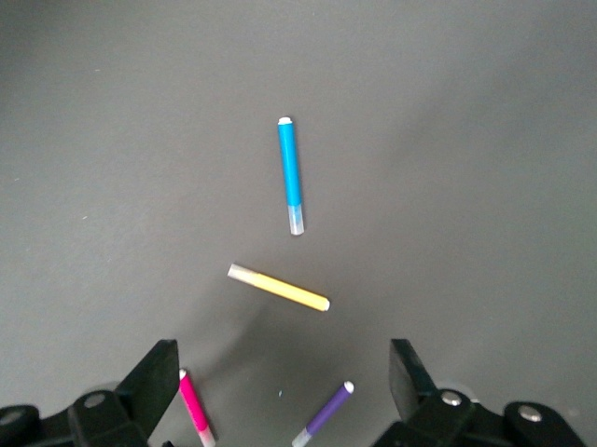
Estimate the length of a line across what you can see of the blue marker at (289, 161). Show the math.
True size ≈ 13.5 cm
Opposite edges: (284, 117), (298, 233)
Apparent size = √((298 - 284)² + (233 - 117)²) = 117 px
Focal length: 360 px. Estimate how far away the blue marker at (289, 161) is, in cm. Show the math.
Distance = focal length · true size / apparent size = 360 · 13.5 / 117 = 41.5 cm
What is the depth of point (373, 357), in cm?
49.2
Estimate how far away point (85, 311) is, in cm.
46.0
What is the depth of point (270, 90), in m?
0.391
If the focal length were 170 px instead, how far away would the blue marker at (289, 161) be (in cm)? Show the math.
Distance = focal length · true size / apparent size = 170 · 13.5 / 117 = 19.6 cm
